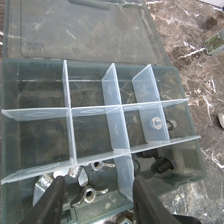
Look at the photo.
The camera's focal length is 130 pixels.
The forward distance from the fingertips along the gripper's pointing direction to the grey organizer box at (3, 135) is 51 mm.
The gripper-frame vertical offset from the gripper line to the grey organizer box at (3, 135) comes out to 4 mm up.
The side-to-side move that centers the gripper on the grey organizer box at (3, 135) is 102 mm left.
